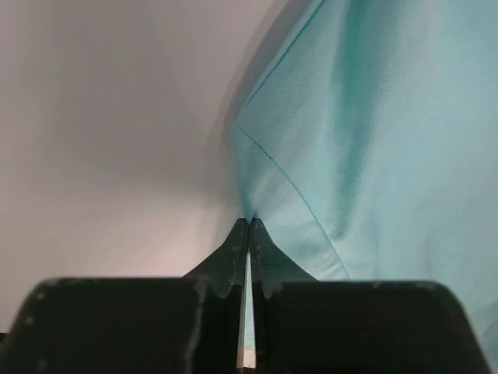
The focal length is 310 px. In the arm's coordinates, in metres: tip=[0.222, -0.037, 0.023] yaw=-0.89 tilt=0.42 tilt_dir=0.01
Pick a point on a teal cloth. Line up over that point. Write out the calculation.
Teal cloth: at (374, 139)
Going straight down, the gripper lands at: (240, 208)
Error right in the image ≈ 0.069 m
Error up in the image ≈ 0.033 m
Image right, in the arm's axes = (cos(yaw), sin(yaw)) = (cos(-0.89), sin(-0.89)) = (0.629, -0.777)
Image up, in the arm's axes = (-sin(yaw), cos(yaw)) = (0.777, 0.629)
Move = error right × image right + error up × image up = 0.069 × (0.629, -0.777) + 0.033 × (0.777, 0.629) = (0.069, -0.033) m
Goal = tip + move = (0.222, -0.037) + (0.069, -0.033) = (0.291, -0.070) m
Length of the move = √(0.069² + (-0.033)²) = 0.076 m
Lined up to begin with (within 0.02 m)? 0.076 ≥ 0.02, so no
